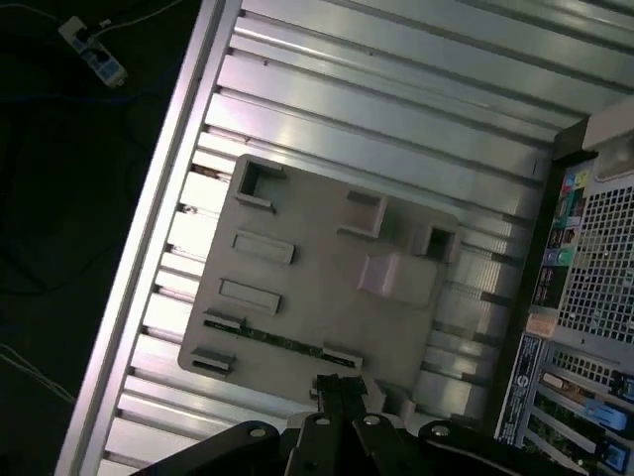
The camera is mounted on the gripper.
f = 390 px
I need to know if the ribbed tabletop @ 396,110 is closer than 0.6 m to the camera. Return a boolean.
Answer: true
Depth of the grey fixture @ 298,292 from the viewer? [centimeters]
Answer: about 36.1 cm
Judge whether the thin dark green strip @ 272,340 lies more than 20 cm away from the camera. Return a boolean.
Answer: true
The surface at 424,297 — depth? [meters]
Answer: about 0.227 m
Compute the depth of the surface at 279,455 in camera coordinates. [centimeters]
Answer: about 10.7 cm
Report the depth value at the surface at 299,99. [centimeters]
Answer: about 37.7 cm
